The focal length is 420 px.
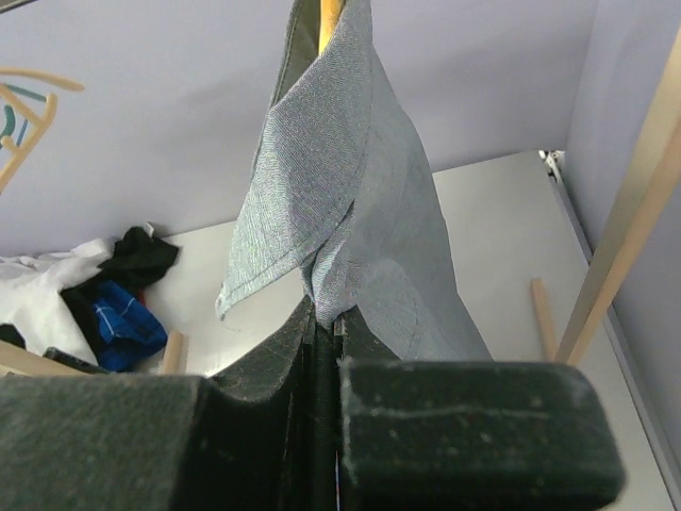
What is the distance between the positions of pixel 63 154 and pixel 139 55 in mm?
249

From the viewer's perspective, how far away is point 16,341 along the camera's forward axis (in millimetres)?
672

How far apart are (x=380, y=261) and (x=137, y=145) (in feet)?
2.022

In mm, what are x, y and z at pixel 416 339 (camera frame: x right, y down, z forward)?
(27, 35, 168)

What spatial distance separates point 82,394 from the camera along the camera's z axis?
0.033m

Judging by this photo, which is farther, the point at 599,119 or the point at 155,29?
the point at 599,119

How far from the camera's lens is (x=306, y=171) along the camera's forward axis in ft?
0.405

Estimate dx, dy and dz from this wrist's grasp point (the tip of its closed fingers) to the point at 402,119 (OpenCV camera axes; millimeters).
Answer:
(25, -71, 22)

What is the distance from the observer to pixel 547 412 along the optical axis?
0.103 feet

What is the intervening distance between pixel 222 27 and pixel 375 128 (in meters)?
0.433

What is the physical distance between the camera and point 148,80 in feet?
1.781

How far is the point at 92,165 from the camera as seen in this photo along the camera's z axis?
673mm

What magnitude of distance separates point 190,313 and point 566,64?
0.717 metres

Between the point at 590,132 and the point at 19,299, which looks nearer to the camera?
the point at 590,132

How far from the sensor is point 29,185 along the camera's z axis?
27.67 inches

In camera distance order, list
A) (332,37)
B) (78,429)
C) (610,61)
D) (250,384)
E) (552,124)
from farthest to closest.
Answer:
(552,124) > (610,61) > (332,37) > (250,384) > (78,429)

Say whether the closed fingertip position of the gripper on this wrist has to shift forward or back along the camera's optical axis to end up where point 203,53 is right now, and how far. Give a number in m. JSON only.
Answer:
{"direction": "forward", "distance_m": 0.364}

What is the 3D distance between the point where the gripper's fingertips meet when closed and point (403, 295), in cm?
3.0

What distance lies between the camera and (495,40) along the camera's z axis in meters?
0.523

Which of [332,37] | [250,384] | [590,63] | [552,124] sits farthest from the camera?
[552,124]

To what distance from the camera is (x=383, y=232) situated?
15.6 centimetres

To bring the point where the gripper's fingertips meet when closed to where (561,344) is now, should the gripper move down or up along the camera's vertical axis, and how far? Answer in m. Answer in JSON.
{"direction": "down", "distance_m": 0.097}

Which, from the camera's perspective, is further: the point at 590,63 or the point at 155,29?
the point at 590,63

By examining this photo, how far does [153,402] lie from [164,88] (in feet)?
2.018

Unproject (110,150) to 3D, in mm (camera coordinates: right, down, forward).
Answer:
(-372, -159, 647)

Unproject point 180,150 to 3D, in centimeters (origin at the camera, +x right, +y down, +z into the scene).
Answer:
(-26.6, -16.1, 65.8)

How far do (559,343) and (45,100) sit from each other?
75.9 centimetres
